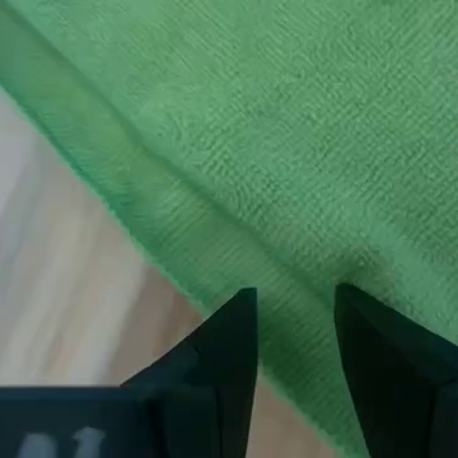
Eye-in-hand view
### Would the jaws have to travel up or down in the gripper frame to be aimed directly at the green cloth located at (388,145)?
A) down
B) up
B

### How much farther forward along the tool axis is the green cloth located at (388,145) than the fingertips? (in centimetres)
2.2 cm

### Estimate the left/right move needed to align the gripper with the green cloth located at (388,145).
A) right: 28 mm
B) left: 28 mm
A

